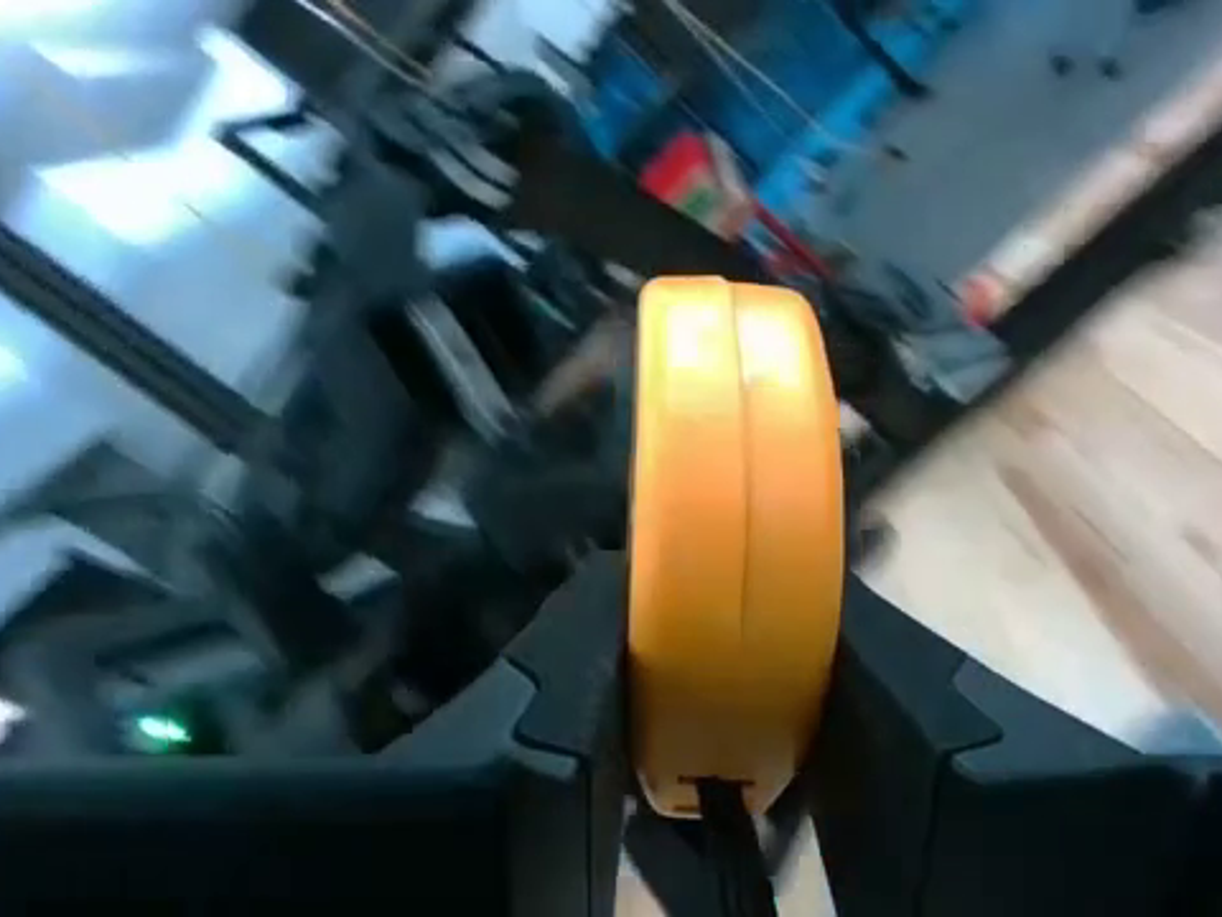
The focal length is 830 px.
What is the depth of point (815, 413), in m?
0.08
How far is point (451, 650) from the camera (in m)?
0.21
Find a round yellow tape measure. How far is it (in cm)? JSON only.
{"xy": [739, 454], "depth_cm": 8.0}
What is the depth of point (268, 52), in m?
3.86
